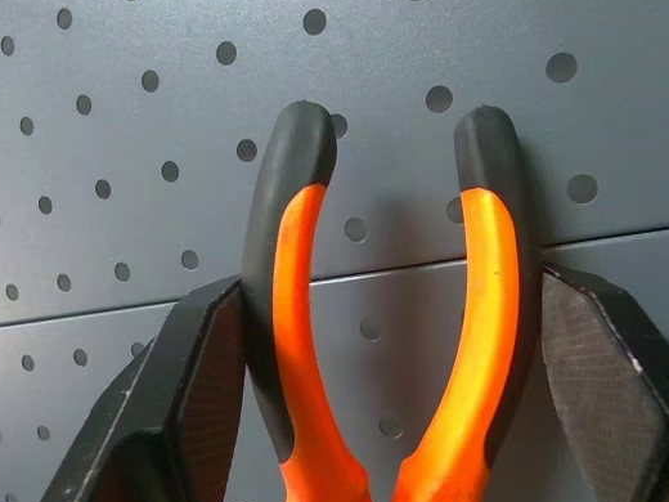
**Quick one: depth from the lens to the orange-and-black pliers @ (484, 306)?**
roughly 3.5in

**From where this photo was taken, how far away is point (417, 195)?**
roughly 4.8in

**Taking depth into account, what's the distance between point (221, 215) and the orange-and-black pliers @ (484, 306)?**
roughly 3.1in

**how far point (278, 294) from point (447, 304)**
roughly 1.9in

